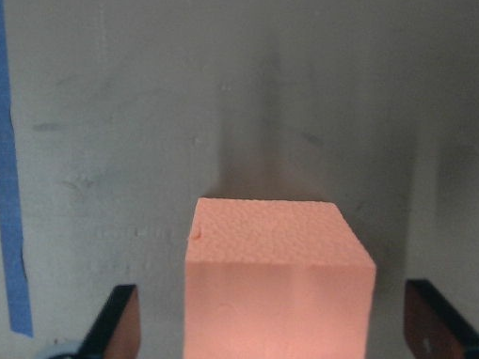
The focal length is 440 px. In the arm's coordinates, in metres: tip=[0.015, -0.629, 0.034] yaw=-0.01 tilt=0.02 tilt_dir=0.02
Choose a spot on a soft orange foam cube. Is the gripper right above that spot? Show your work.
Soft orange foam cube: pixel (281, 272)
Going straight down, the gripper lands at: (268, 292)
Error right in the image ≈ 0.002 m
Error up in the image ≈ 0.019 m
Image right, in the arm's axes = (cos(yaw), sin(yaw)) = (cos(-0.01), sin(-0.01)) = (1.000, -0.010)
Image up, in the arm's axes = (-sin(yaw), cos(yaw)) = (0.010, 1.000)
Move = error right · image right + error up · image up = 0.002 · (1.000, -0.010) + 0.019 · (0.010, 1.000) = (0.002, 0.019) m
Goal = tip + move = (0.015, -0.629) + (0.002, 0.019) = (0.017, -0.610) m
Length of the move = √(0.002² + 0.019²) = 0.019 m
Lined up (within 0.02 m)? 0.019 < 0.02, so yes
